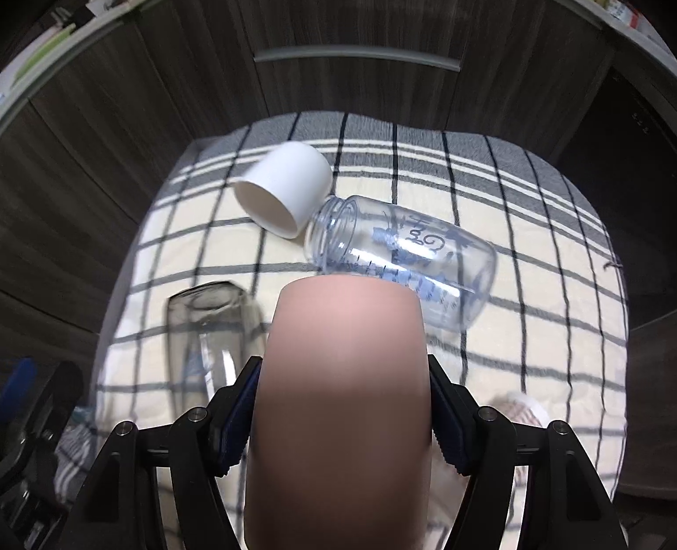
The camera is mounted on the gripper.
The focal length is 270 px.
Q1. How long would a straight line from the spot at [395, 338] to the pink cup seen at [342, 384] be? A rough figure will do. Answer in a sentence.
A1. The estimated distance from the pink cup seen at [342, 384] to the spot at [395, 338] is 0.02 m.

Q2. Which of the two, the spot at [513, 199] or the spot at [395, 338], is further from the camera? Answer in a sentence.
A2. For the spot at [513, 199] versus the spot at [395, 338], the deeper object is the spot at [513, 199].

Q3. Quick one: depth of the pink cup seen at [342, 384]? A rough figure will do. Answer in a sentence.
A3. The pink cup seen at [342, 384] lies at roughly 0.07 m from the camera.

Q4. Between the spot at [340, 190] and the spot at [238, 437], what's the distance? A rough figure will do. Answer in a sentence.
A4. The distance separating the spot at [340, 190] and the spot at [238, 437] is roughly 0.23 m.

